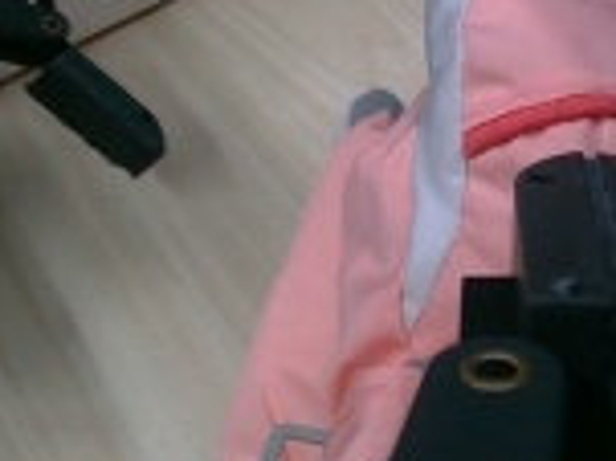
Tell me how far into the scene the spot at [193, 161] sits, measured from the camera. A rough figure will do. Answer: Roughly 32 cm from the viewpoint.
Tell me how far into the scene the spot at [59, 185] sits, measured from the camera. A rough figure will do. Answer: Roughly 33 cm from the viewpoint.
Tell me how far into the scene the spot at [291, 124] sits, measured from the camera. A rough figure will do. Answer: Roughly 32 cm from the viewpoint.
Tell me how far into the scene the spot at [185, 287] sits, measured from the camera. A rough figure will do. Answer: Roughly 29 cm from the viewpoint.
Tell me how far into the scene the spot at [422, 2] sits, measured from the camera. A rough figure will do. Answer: Roughly 34 cm from the viewpoint.
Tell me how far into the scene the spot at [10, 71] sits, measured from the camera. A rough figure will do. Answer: Roughly 36 cm from the viewpoint.
